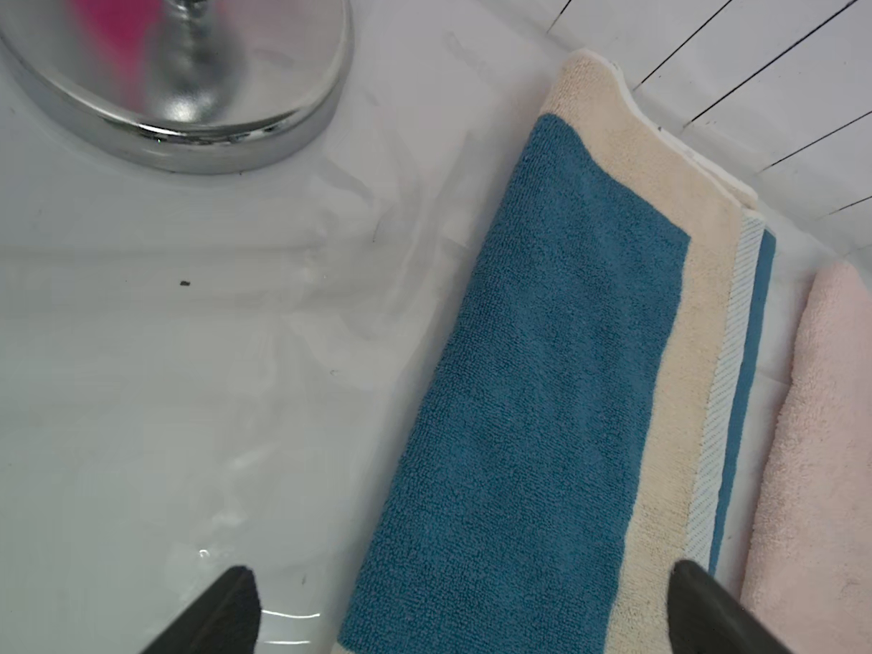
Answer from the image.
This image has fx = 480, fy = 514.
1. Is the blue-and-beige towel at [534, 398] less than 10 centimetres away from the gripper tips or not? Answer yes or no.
no
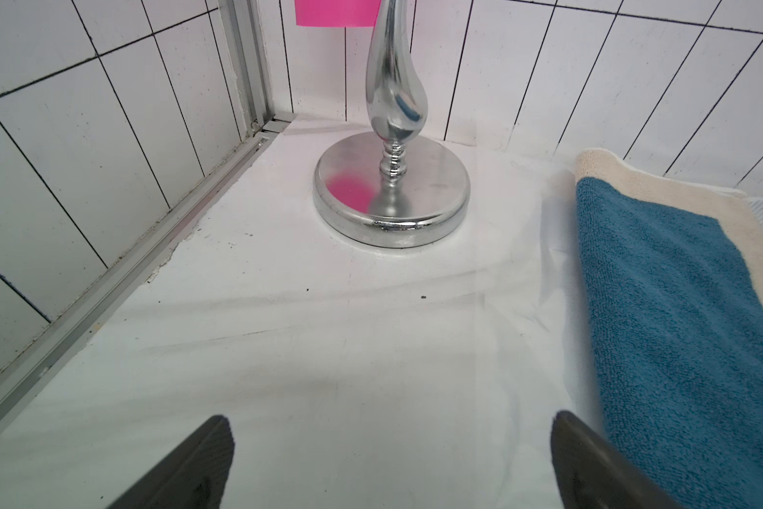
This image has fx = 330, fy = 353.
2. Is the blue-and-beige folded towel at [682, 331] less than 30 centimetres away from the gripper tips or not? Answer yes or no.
yes
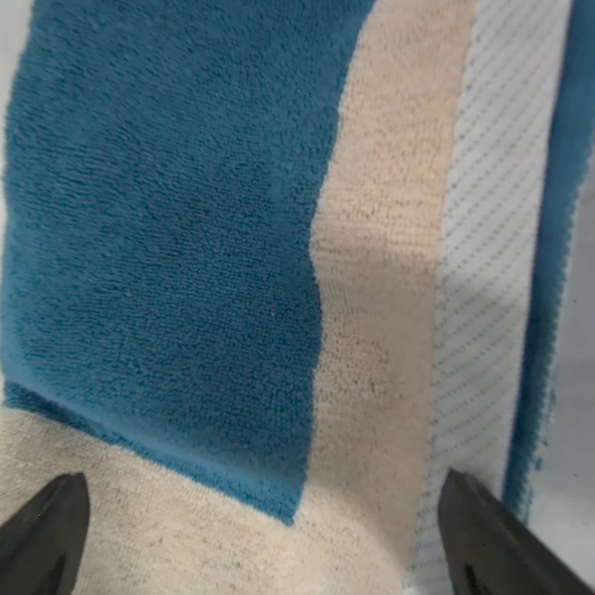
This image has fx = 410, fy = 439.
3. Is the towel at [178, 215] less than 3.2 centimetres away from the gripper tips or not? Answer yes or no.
no
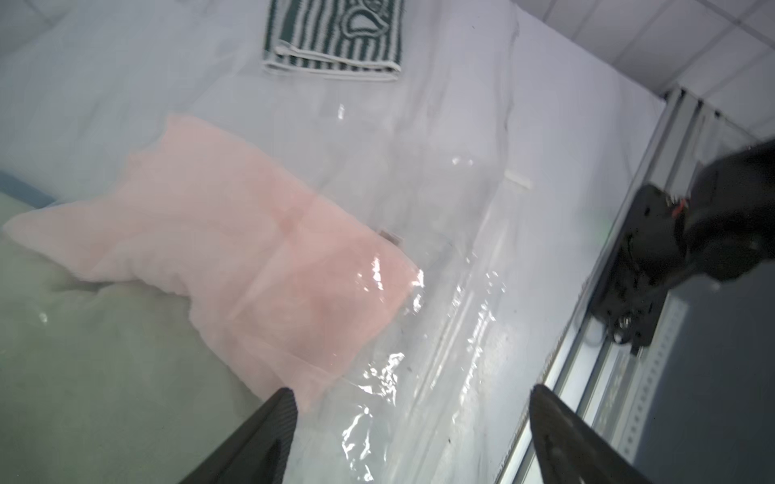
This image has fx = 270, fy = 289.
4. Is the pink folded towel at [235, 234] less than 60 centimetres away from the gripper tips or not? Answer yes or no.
yes
